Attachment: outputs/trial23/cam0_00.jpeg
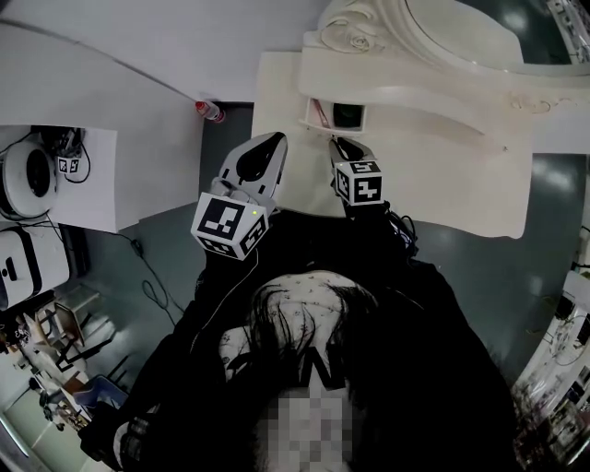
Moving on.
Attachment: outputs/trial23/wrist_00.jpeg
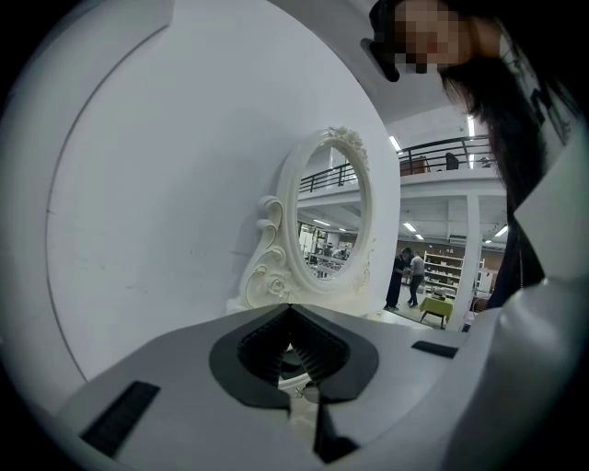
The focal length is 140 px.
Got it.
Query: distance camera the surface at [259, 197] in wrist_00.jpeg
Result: 0.388 m
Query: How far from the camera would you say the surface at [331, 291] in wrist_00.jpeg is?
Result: 0.496 m
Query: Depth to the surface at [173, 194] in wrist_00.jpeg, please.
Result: 0.270 m
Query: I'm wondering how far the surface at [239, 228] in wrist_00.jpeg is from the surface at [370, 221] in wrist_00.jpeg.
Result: 0.592 m
